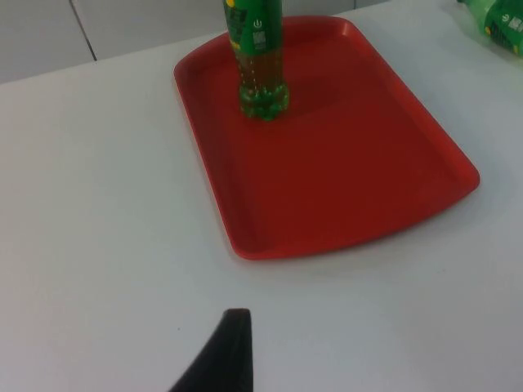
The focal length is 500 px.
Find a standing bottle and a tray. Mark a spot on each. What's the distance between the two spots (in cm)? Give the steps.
Standing bottle: pixel (260, 57), depth ≈ 52.6 cm
Tray: pixel (343, 181), depth ≈ 52.6 cm
Gap across the image ≈ 15.6 cm
Depth gap = 52.6 − 52.6 = 0.0 cm
Total distance = √(gap across the image² + depth gap²) = √(15.6² + 0.0²) = 15.6 cm
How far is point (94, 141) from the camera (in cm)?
60.5
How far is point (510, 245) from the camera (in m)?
0.46
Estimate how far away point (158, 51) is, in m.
0.72
